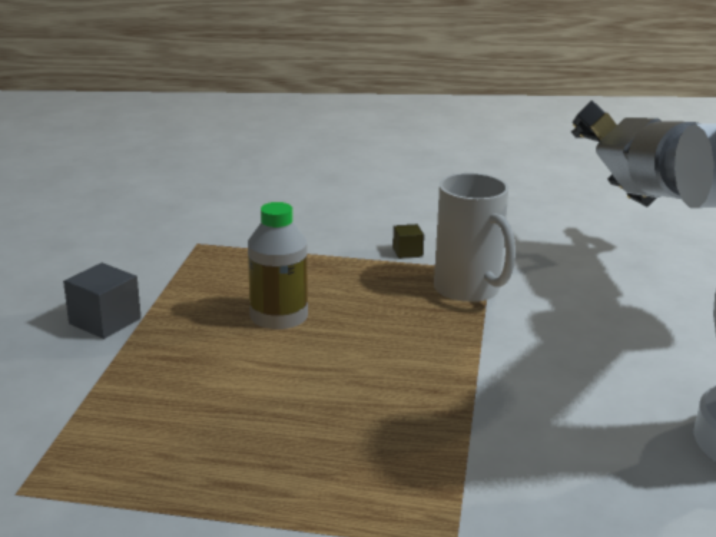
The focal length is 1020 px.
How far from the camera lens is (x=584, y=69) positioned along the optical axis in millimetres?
1638

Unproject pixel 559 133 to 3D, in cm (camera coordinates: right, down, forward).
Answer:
(29.6, -19.8, 149.3)

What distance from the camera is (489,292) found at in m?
1.036

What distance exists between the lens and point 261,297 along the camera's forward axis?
0.968 metres

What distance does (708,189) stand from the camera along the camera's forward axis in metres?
0.871

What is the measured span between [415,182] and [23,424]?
639 millimetres

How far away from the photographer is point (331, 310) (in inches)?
39.95

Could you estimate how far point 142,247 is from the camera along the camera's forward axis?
1.136m

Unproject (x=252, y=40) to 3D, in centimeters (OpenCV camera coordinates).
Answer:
(-16.5, -35.8, 160.4)

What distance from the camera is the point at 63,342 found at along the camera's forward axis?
0.953m

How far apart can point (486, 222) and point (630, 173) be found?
0.154 metres

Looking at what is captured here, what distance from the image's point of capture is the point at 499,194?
1.033m
